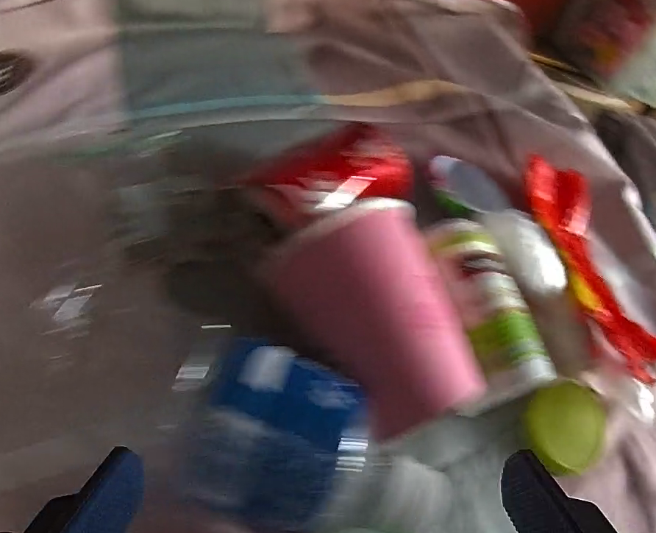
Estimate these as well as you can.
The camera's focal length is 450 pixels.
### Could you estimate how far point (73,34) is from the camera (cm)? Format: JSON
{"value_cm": 32.9}

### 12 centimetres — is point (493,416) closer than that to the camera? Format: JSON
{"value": false}

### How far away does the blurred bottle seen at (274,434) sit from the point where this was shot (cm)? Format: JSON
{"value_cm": 12.5}

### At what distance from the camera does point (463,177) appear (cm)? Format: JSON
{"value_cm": 30.9}

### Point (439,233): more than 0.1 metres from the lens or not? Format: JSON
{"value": true}

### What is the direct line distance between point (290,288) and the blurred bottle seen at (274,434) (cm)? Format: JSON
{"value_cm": 6.7}

